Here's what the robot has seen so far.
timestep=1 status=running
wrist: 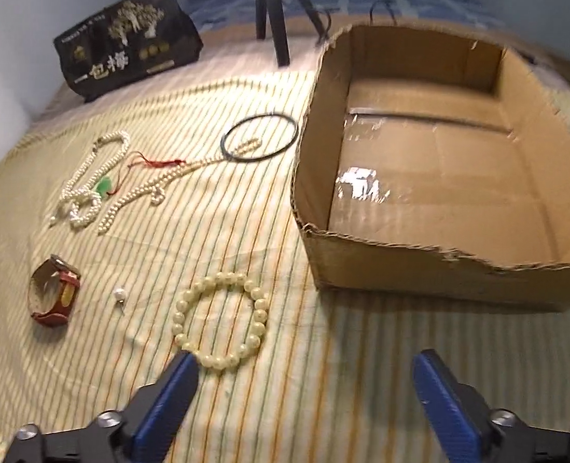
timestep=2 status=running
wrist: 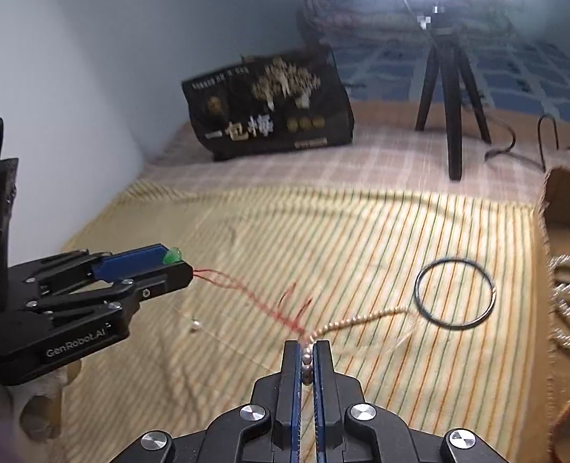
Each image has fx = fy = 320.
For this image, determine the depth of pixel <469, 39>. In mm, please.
785 mm
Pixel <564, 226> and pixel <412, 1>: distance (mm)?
289 mm
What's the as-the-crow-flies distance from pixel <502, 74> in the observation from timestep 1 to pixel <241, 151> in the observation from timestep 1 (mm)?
268 mm
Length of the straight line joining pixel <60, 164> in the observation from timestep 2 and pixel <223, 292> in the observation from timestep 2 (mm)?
394 mm
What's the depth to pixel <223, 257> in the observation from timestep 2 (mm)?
337 mm
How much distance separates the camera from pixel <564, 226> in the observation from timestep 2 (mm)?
224 mm
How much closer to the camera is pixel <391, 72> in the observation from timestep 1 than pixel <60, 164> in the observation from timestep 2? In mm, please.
147 mm
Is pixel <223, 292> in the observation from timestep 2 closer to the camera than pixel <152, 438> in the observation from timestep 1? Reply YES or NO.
NO
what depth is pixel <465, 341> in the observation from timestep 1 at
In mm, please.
144 mm
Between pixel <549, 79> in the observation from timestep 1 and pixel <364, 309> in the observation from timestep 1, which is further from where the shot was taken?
pixel <549, 79> in the observation from timestep 1
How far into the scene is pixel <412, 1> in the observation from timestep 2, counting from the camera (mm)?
270 mm
